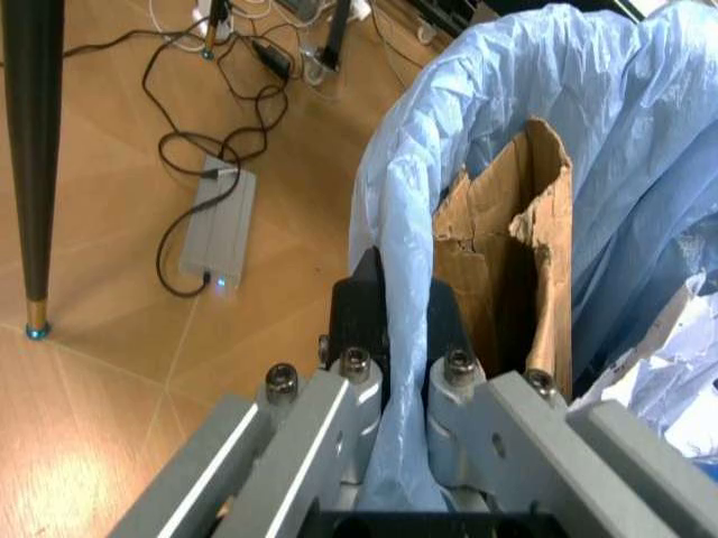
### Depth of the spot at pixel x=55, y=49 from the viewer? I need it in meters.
0.368

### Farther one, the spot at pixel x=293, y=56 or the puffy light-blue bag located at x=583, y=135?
spot at pixel x=293, y=56

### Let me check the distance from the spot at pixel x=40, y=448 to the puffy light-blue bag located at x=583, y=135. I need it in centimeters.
80.7

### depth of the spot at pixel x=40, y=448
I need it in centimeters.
59.7

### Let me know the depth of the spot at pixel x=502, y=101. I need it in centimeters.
14.4

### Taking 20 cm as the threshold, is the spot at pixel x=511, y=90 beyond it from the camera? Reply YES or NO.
NO

